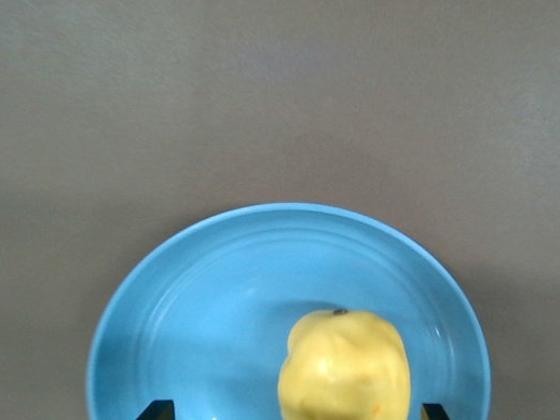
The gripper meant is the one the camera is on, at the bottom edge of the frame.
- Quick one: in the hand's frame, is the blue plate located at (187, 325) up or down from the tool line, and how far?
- 0.8 inches up
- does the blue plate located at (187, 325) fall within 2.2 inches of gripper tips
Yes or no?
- no
